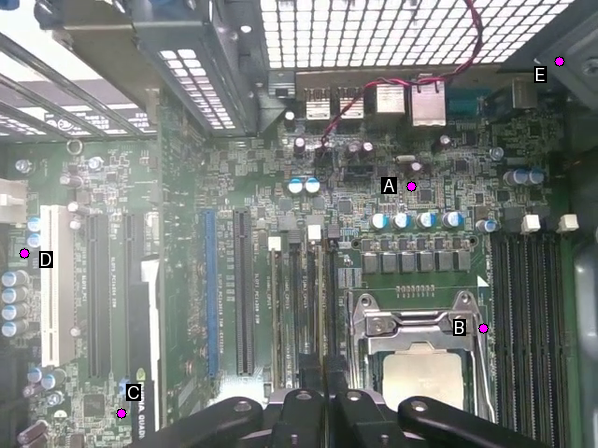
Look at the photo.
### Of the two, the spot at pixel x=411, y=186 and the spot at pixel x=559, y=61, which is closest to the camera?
Pretty sure it's the spot at pixel x=559, y=61.

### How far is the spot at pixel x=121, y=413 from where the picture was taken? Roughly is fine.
Approximately 21 centimeters.

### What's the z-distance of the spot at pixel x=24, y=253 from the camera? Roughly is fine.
21 centimeters from the camera.

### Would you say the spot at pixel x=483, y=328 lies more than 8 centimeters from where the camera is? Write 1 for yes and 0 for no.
1

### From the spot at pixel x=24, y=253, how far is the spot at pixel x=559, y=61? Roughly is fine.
My estimate is 29 centimeters.

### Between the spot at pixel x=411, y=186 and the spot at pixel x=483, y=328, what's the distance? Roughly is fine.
I get 9 centimeters.

